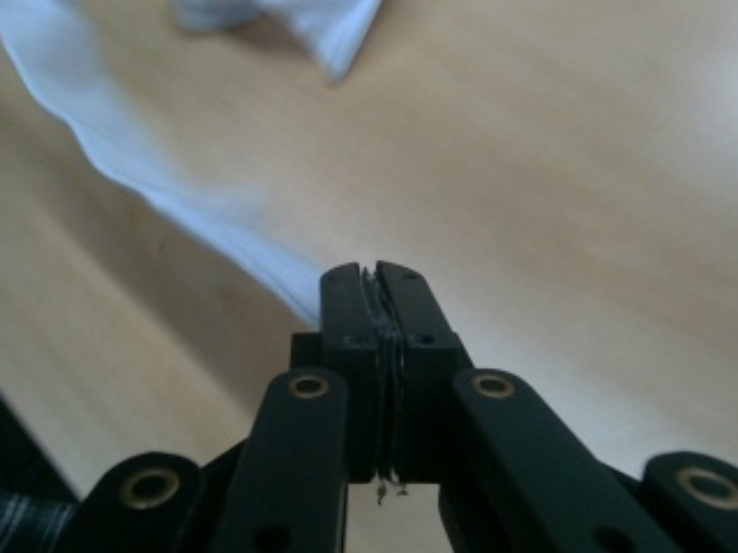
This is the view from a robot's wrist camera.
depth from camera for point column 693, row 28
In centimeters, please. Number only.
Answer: 28.7
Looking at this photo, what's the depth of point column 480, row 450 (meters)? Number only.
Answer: 0.064
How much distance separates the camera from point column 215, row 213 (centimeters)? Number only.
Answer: 24.7
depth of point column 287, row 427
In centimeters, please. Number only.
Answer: 6.3
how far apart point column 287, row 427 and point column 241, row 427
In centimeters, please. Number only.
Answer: 15.3
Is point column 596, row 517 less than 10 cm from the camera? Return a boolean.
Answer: True
